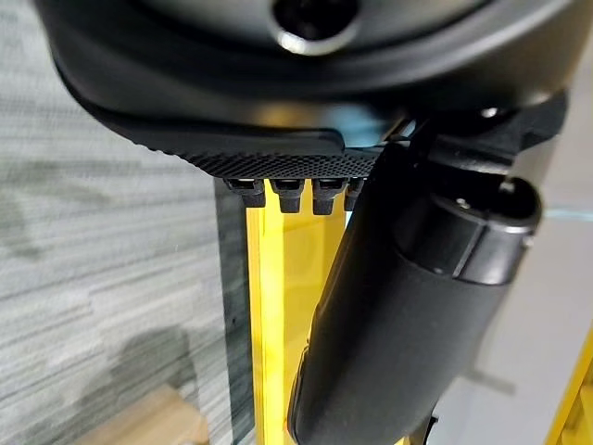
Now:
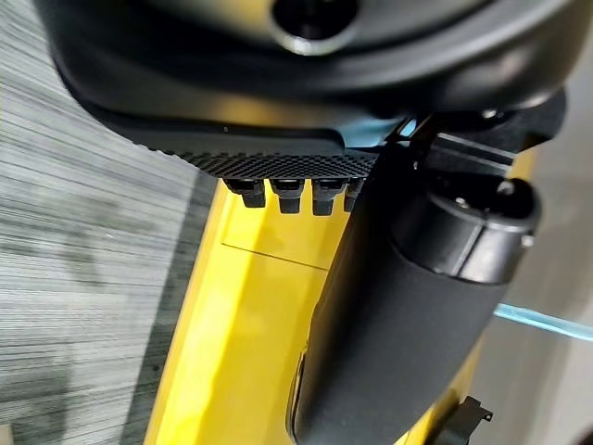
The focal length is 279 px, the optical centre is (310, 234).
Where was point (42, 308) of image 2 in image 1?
[158, 311]
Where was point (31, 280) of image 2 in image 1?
[145, 297]
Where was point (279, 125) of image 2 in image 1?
on the gripper
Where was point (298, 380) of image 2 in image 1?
on the gripper
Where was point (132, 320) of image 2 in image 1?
[212, 298]
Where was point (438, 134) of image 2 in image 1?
on the gripper
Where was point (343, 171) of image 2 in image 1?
on the gripper
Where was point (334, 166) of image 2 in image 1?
on the gripper
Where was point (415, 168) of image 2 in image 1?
on the gripper
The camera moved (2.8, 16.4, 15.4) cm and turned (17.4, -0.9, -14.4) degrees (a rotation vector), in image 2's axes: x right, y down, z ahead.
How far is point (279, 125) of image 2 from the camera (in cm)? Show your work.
Same point in image 1: it moves with the camera, so can't triangulate
Depth by eye ~ 5.6 cm
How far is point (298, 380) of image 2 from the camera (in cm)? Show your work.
Same point in image 1: it moves with the camera, so can't triangulate
Depth by eye ~ 8.7 cm
